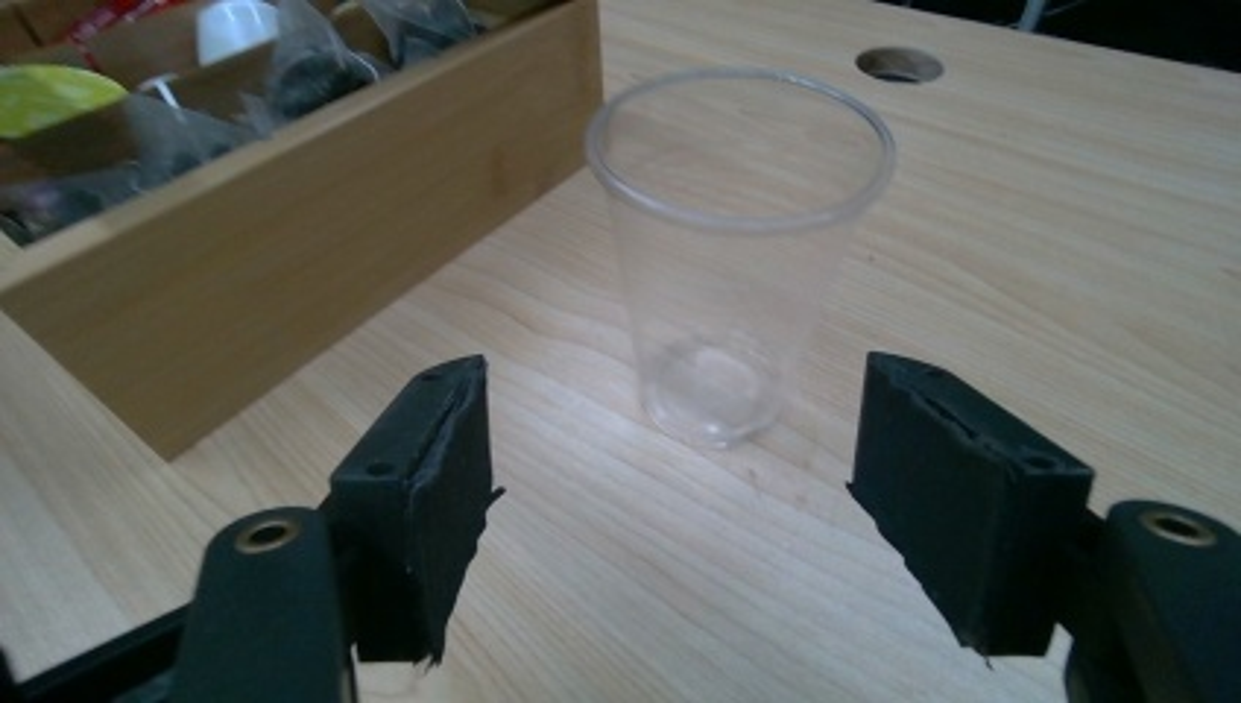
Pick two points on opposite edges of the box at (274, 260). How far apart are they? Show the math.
True span ≈ 22.6 cm
Opposite edges: (68, 368), (600, 91)
Span in the image = √((600 - 68)² + (368 - 91)²) = 600 px
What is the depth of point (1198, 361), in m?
0.217
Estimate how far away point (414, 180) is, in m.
0.234
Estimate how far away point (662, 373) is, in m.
0.184
